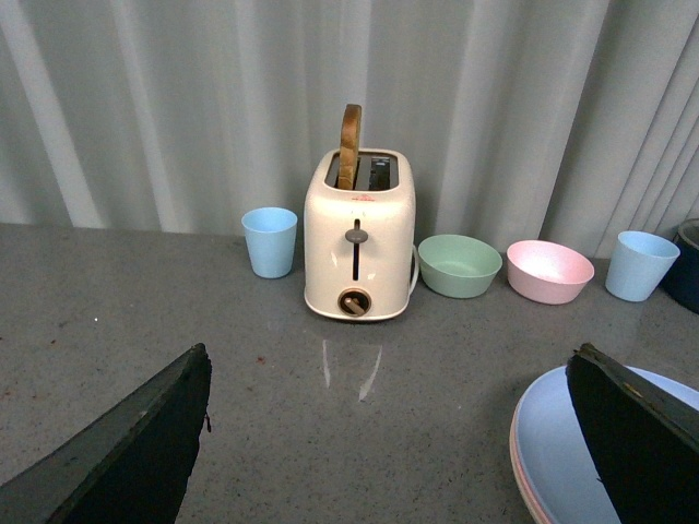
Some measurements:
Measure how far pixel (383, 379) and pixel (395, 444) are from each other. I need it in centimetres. 8.5 cm
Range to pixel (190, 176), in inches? 28.1 in
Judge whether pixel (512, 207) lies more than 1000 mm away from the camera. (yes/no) no
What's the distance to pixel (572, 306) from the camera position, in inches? 23.8 in
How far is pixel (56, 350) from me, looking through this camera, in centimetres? 50.0 cm
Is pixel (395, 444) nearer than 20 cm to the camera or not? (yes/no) no
